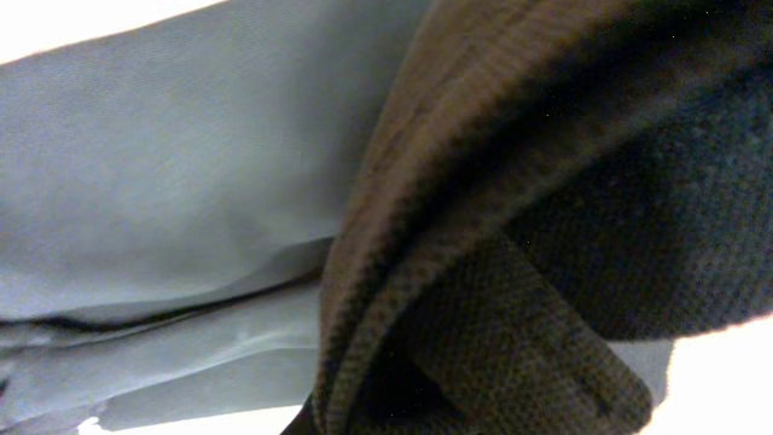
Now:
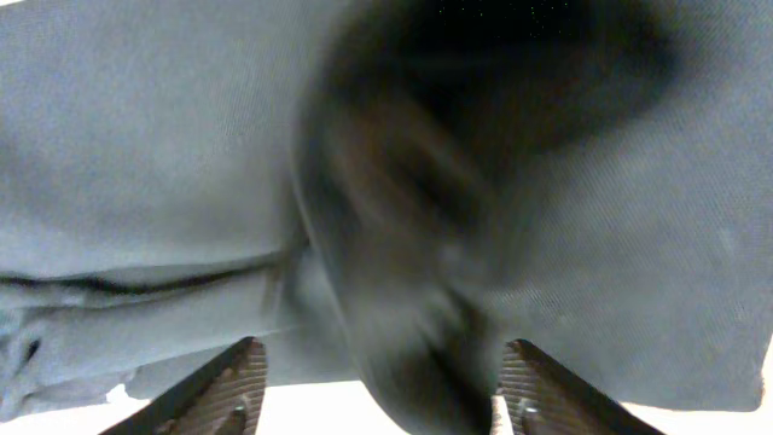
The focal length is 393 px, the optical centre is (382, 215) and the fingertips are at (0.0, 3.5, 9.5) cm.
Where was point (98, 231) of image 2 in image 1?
[64, 273]
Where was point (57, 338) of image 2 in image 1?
[25, 377]
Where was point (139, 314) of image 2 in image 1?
[106, 351]
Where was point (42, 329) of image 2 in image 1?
[10, 369]
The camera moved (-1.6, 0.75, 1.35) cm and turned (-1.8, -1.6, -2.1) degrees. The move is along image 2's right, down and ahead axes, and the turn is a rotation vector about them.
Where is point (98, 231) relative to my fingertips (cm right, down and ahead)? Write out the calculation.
Same point in image 1: (64, 273)
Lens distortion: small, but the shift is too small to rely on once the turn is undone
Depth by eye ≈ 16.7 cm
Right of the camera = (x − centre x) × depth / focal length = (98 − 382) × 16.7 / 393 = -12.1 cm
Down from the camera = (y − centre y) × depth / focal length = (231 − 215) × 16.7 / 393 = 0.7 cm
From the fingertips = (right, down, depth) − fingertips = (-12.1, 0.7, 16.7) − (0.0, 3.5, 9.5) = (-12.1, -2.8, 7.2) cm
Would the fingertips close on that exact spot? no
